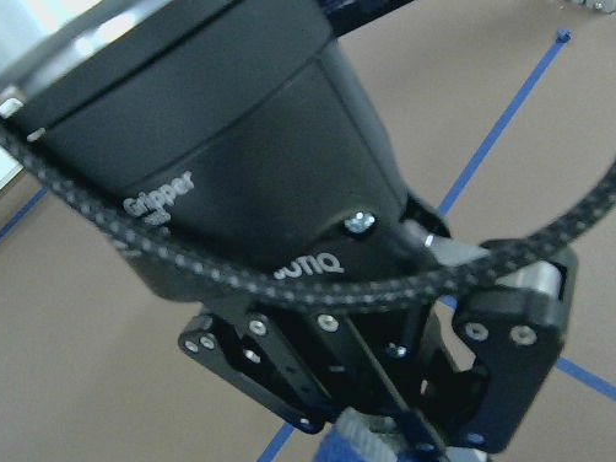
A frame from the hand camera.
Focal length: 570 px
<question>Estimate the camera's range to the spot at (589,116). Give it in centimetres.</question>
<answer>56.5 cm</answer>
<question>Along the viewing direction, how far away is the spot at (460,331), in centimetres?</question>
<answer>12.8 cm</answer>
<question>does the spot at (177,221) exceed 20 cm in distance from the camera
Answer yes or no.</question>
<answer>no</answer>
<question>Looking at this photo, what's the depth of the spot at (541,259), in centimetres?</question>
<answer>12.4 cm</answer>
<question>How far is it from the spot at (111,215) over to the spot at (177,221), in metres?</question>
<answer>0.013 m</answer>
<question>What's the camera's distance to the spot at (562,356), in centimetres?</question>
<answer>46.3 cm</answer>
